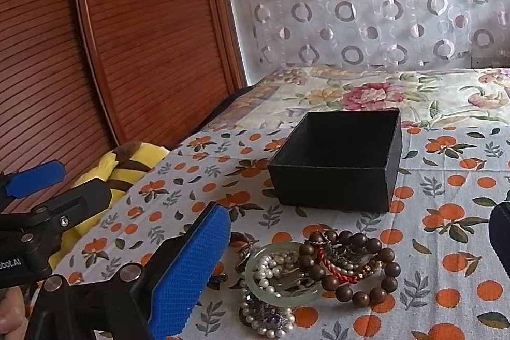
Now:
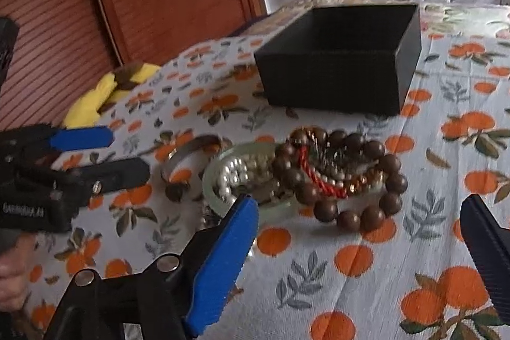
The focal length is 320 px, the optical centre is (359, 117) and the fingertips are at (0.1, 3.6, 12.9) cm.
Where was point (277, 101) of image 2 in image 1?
[288, 202]
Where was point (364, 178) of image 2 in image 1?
[368, 267]
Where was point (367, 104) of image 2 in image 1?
[363, 205]
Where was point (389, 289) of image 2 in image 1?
out of view
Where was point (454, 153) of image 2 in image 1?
[434, 241]
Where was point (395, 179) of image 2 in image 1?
[391, 267]
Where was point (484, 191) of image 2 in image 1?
[457, 269]
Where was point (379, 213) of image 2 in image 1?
[382, 292]
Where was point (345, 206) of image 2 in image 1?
[356, 288]
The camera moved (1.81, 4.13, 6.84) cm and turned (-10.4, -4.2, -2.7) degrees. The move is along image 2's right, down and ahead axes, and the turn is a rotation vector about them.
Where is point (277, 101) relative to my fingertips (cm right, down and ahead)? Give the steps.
Match in image 1: (288, 202)
Lens distortion: too large to triangulate
Depth by eye ≈ 28.8 cm
Right of the camera = (x - centre x) · depth / focal length = (277 - 359) · 28.8 / 320 = -7.4 cm
Down from the camera = (y - centre y) · depth / focal length = (101 - 117) · 28.8 / 320 = -1.4 cm
Offset = (right, down, depth) - fingertips = (-7.4, -1.4, 28.8) - (0.1, 3.6, 12.9) = (-7.5, -5.0, 15.9) cm
Would the fingertips close on that exact spot? no
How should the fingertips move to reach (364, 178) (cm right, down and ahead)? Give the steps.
Match in image 1: (368, 267)
Lens distortion: too large to triangulate
Depth by eye ≈ 19.6 cm
Right of the camera = (x - centre x) · depth / focal length = (364 - 359) · 19.6 / 320 = 0.3 cm
Down from the camera = (y - centre y) · depth / focal length = (178 - 117) · 19.6 / 320 = 3.7 cm
Offset = (right, down, depth) - fingertips = (0.3, 3.7, 19.6) - (0.1, 3.6, 12.9) = (0.2, 0.1, 6.7) cm
Would the fingertips close on that exact spot? no
